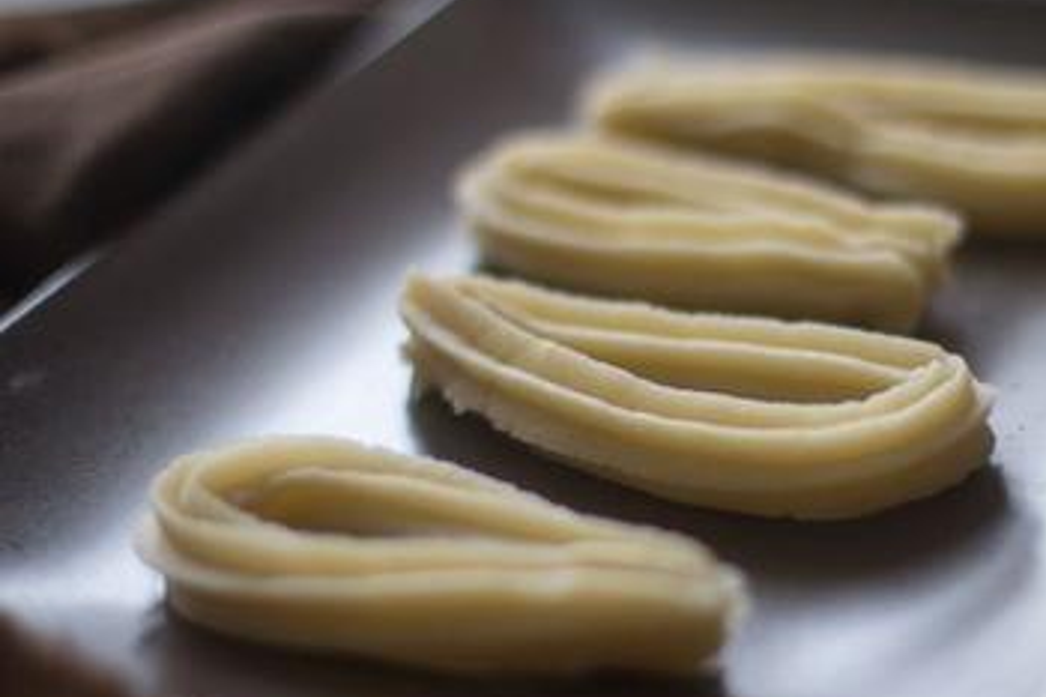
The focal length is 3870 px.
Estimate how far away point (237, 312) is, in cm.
62.6
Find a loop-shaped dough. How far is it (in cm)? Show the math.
Position in the image: (425, 563)
Edge pixels: (156, 522), (736, 617)
Apparent size = √((736 - 156)² + (617 - 522)²) = 588 px
Actual size ≈ 8.0 cm
Distance = focal length × actual size / apparent size = 3870 × 8.0 / 588 = 52.7 cm
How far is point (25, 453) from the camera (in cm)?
57.5
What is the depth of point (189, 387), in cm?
60.0
